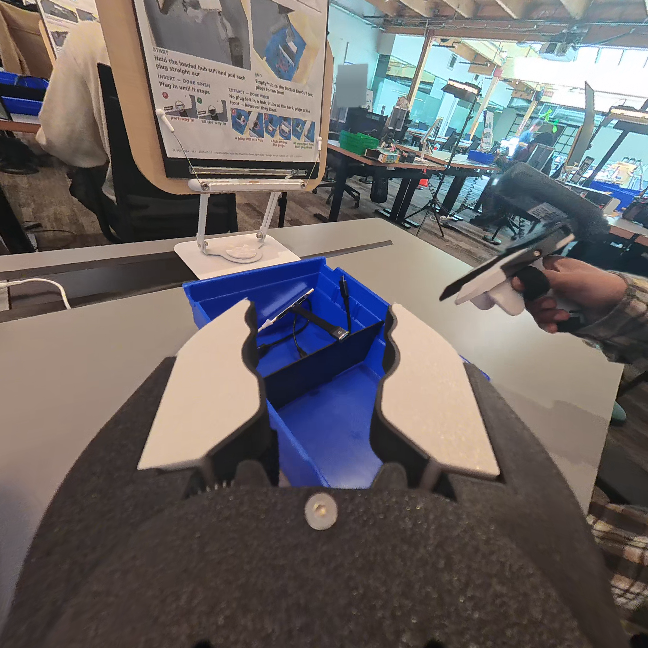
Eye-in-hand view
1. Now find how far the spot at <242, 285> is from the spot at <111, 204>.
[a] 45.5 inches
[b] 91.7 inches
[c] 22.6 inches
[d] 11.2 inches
a
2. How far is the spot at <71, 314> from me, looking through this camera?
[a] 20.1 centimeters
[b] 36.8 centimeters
b
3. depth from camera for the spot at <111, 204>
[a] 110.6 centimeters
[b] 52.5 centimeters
a
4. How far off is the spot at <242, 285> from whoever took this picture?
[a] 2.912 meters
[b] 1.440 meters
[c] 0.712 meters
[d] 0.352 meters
d
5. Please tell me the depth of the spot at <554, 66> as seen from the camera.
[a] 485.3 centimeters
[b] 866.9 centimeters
a
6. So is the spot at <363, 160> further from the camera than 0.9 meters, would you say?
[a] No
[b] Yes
b
